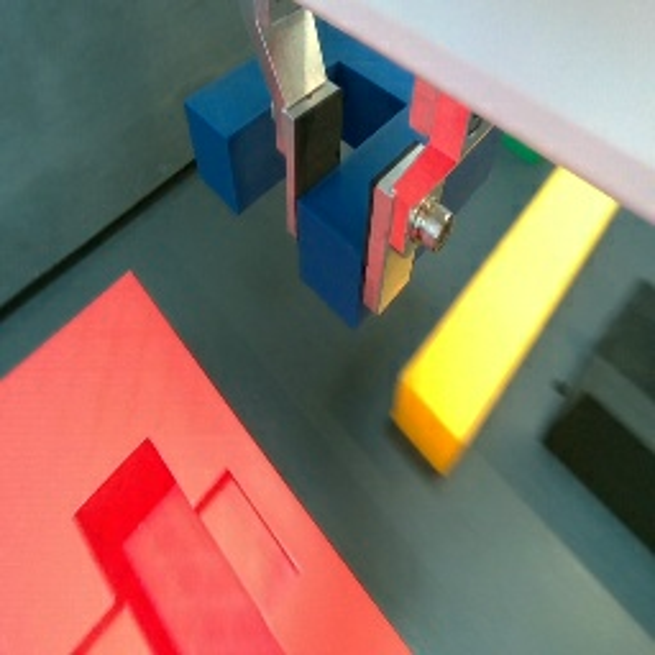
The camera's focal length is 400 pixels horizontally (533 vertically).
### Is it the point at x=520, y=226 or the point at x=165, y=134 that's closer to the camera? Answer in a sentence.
Measured from the camera, the closer of the point at x=520, y=226 and the point at x=165, y=134 is the point at x=520, y=226.

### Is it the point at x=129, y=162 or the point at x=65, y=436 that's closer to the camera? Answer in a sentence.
Measured from the camera, the closer of the point at x=129, y=162 and the point at x=65, y=436 is the point at x=65, y=436.

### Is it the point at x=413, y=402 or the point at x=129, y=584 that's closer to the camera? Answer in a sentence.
Measured from the camera, the closer of the point at x=413, y=402 and the point at x=129, y=584 is the point at x=129, y=584.

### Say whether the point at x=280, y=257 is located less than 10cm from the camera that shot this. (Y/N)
N

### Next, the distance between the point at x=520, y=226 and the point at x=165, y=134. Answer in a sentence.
The point at x=520, y=226 and the point at x=165, y=134 sit about 24.7cm from each other.

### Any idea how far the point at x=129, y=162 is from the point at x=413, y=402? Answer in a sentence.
The Euclidean distance from the point at x=129, y=162 to the point at x=413, y=402 measures 22.9cm.

